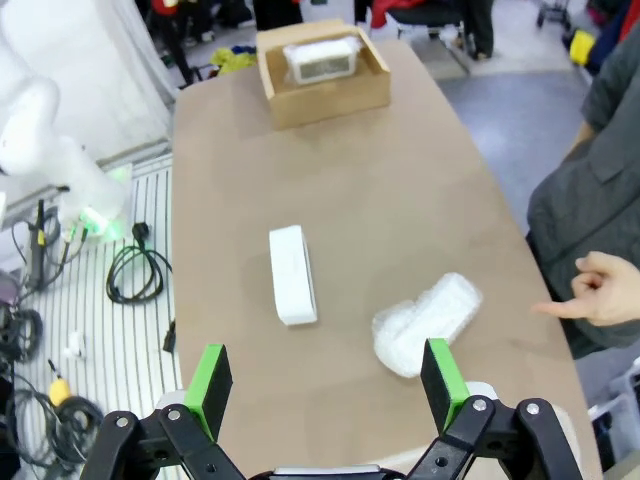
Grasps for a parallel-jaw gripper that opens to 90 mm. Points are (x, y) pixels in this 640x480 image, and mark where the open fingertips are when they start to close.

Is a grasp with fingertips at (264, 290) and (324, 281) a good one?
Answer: Yes

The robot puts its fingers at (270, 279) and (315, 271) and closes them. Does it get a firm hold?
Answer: Yes

